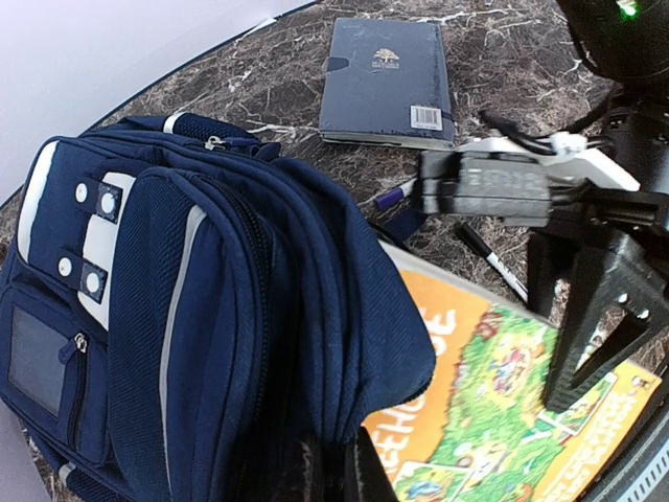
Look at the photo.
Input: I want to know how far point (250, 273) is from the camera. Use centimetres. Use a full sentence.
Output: From the viewpoint of this photo, point (250, 273) is 10 cm away.
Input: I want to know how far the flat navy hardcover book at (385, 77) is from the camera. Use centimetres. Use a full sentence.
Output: From the viewpoint of this photo, the flat navy hardcover book at (385, 77) is 39 cm away.
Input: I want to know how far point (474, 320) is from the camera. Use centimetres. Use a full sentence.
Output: From the viewpoint of this photo, point (474, 320) is 14 cm away.
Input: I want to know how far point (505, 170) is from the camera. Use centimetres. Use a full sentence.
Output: From the viewpoint of this photo, point (505, 170) is 11 cm away.
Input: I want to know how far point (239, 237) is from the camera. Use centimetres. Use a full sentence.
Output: From the viewpoint of this photo, point (239, 237) is 10 cm away.
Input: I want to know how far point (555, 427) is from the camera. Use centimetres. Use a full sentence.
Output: From the viewpoint of this photo, point (555, 427) is 14 cm away.
